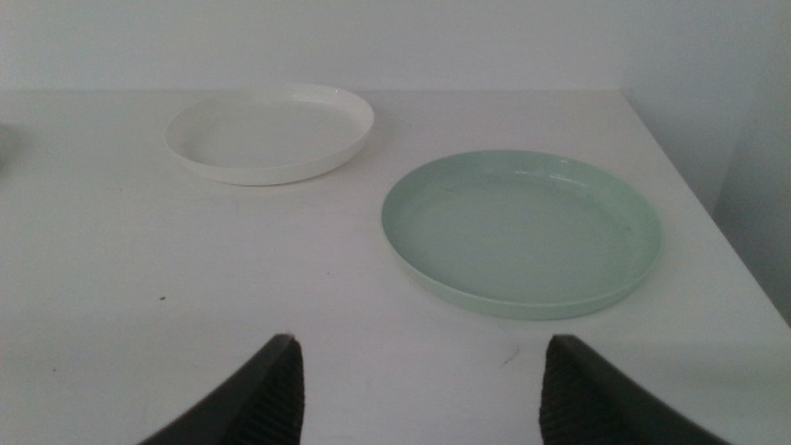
Projected onto the approach axis, the distance from the fingertips to the green bowl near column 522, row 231 comes to 27.3 centimetres.
The left/right gap between the gripper fingers and the green bowl measures 8.3 centimetres to the right.
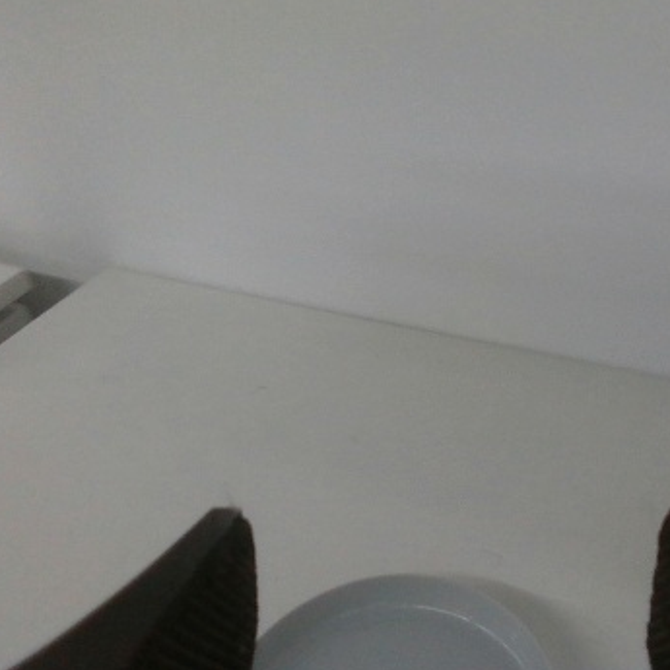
Projected onto the approach axis, the distance from the fingertips to the grey-blue bowl near column 401, row 634 comes to 32.7 centimetres.
The left/right gap between the gripper fingers and the grey-blue bowl near column 401, row 634 measures 1.4 centimetres to the left.
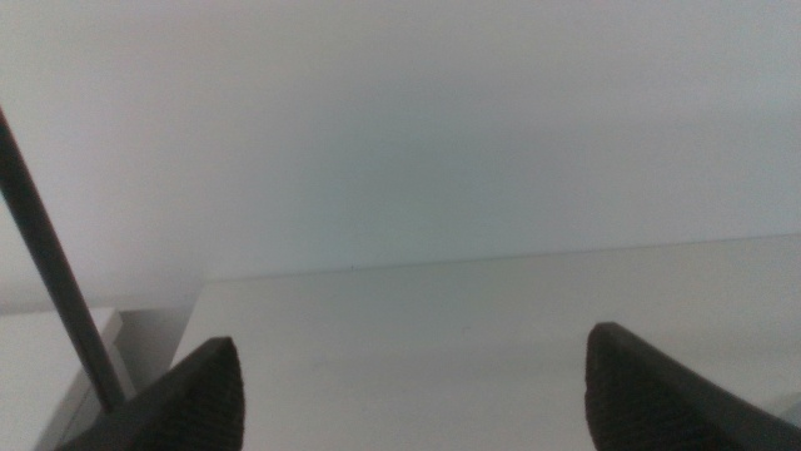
Projected onto the approach axis, the distance from the fingertips to the thin dark rod near column 56, row 282 comes to 25.6 centimetres.
The left/right gap between the gripper fingers and the thin dark rod near column 56, row 282 measures 24.3 centimetres to the left.
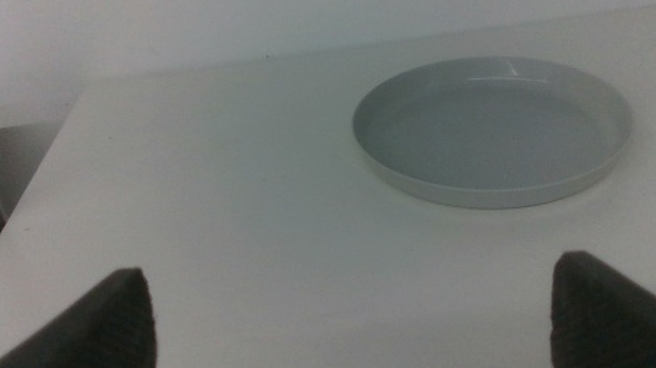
Projected onto the approach axis, the distance from the fingertips to the grey-blue bowl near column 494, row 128 comes to 34.8 centimetres.
The left/right gap between the gripper fingers and the grey-blue bowl measures 11.1 centimetres to the right.
